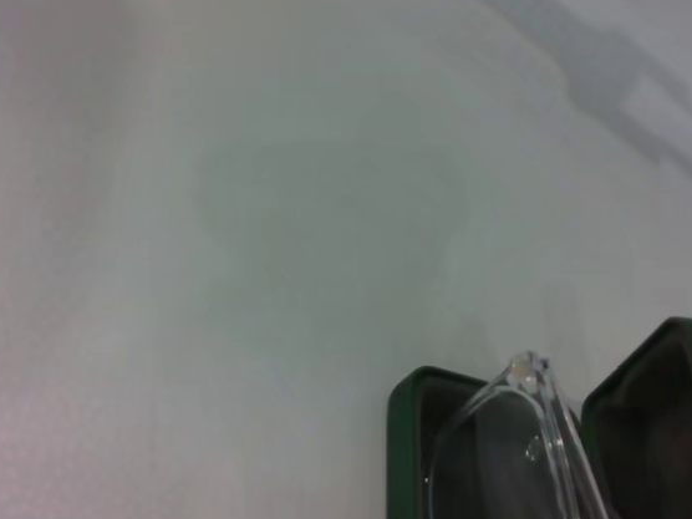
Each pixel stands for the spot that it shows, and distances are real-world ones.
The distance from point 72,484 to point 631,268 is 0.26 m.
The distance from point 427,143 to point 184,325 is 0.15 m.
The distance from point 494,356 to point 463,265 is 0.04 m.
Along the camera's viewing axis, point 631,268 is 0.35 m out.
